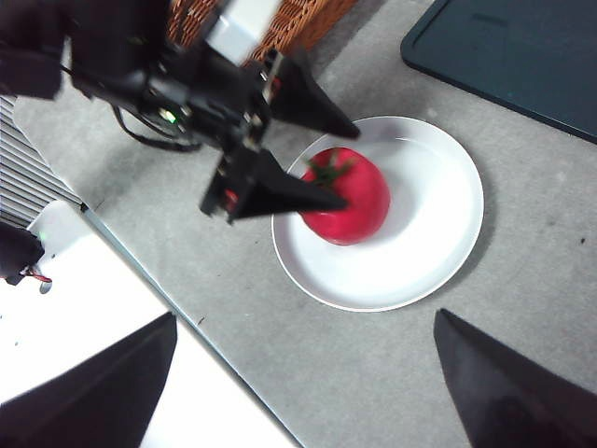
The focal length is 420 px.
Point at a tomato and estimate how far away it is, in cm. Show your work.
Position in the image: (359, 201)
Edges: (342, 245), (349, 149)
Size in the image = √((349 - 342)² + (245 - 149)²) = 96 px
True size ≈ 7.8 cm
Depth = focal length × true size / size in the image = 420 × 7.8 / 96 = 34.1 cm
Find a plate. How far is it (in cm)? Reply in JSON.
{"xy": [430, 233], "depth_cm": 35.3}
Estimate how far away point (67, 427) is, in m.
0.07
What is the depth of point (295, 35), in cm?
43.1
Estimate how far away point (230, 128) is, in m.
0.28
